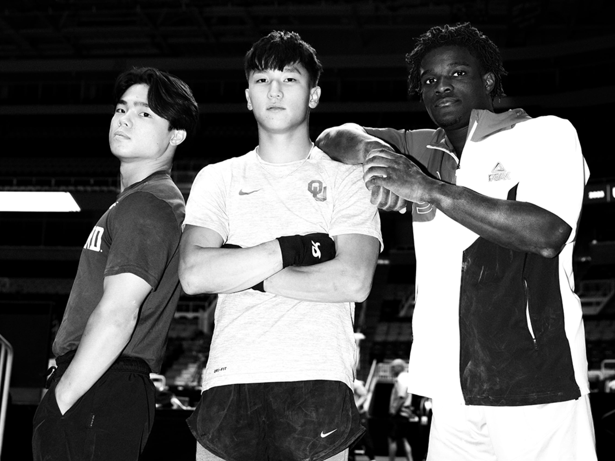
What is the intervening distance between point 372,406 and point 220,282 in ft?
27.0

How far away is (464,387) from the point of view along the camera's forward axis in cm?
201

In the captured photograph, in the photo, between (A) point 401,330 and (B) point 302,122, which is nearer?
(B) point 302,122

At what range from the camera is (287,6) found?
77.6 ft

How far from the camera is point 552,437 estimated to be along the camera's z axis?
75.2 inches

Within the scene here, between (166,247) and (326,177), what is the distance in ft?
1.65

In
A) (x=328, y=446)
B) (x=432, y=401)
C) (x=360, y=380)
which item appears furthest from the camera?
(x=360, y=380)

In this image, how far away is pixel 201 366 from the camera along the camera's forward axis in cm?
2102

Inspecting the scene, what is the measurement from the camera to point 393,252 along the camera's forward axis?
84.8 feet

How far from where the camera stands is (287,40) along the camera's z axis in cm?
224

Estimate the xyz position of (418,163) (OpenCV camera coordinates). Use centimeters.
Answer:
(38, -23, 248)

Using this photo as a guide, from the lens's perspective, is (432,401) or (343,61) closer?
(432,401)

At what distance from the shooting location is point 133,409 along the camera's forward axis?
2.01 meters

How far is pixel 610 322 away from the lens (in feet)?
80.7

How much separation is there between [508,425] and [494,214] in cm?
56

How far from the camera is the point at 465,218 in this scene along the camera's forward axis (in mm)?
1948

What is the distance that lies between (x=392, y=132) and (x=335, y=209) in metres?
0.56

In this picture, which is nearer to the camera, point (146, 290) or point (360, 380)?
point (146, 290)

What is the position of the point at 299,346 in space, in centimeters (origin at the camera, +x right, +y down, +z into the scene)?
(-2, 30, 191)

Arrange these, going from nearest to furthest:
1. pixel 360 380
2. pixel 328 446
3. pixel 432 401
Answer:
pixel 328 446 < pixel 432 401 < pixel 360 380

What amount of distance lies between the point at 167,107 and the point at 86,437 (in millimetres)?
1029

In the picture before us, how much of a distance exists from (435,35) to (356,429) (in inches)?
52.2

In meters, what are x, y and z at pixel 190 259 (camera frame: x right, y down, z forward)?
(-0.32, 0.08, 2.03)
